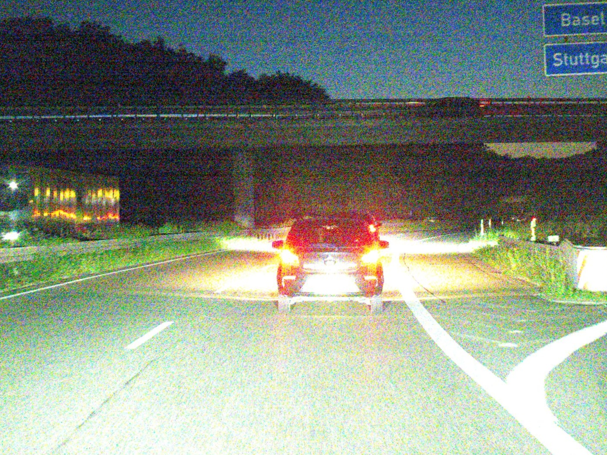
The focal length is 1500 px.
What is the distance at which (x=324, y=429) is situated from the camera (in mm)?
10503

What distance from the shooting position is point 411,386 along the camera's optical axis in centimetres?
1311

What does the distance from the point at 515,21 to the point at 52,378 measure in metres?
22.3

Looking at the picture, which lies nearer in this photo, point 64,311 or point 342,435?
point 342,435

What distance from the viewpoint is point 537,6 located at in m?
33.6

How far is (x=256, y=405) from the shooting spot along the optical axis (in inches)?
461

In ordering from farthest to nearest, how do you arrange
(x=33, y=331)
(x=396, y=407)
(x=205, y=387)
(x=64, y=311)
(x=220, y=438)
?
(x=64, y=311) > (x=33, y=331) > (x=205, y=387) > (x=396, y=407) > (x=220, y=438)

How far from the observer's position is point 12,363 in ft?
48.2

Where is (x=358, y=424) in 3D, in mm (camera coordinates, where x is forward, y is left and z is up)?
(10744, -391, -1402)

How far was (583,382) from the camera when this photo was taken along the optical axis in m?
13.7

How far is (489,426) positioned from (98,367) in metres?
4.91

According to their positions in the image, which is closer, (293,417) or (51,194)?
(293,417)

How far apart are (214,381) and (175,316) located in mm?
8221

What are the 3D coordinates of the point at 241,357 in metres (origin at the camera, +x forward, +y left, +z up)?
(15.69, 0.65, -1.35)

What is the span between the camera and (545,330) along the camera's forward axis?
1977cm

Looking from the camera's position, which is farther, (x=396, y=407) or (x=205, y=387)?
(x=205, y=387)

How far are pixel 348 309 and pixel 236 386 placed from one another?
10.4 metres

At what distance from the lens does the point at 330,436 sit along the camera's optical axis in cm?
1011

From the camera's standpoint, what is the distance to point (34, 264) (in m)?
33.4

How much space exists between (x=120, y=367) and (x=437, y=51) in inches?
819

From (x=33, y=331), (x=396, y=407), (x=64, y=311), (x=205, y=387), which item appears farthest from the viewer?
(x=64, y=311)

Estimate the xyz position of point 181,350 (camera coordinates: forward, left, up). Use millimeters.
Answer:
(16326, 1325, -1330)

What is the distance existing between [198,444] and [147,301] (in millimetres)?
15381
